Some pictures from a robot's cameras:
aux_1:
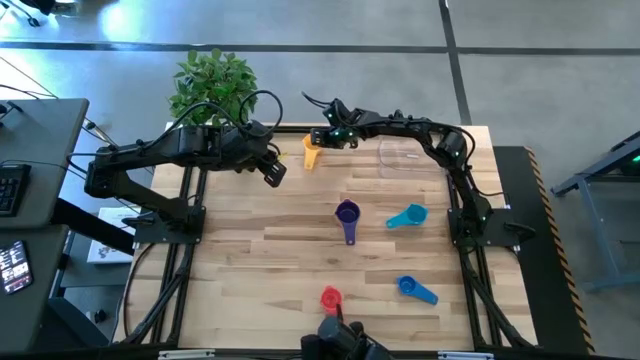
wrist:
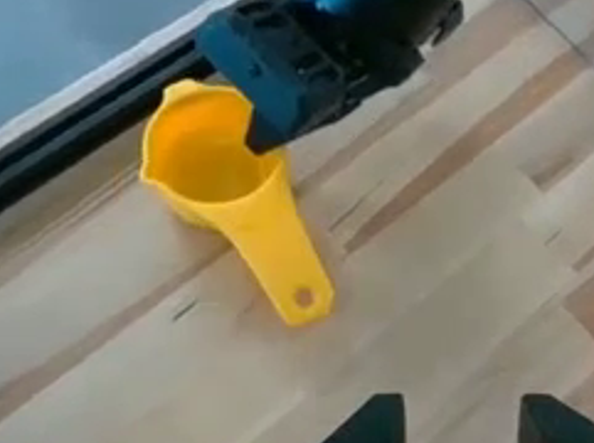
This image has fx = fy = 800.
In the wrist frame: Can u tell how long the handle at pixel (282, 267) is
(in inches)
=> ~2.2 in
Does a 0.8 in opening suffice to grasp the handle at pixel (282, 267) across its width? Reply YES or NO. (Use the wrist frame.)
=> NO
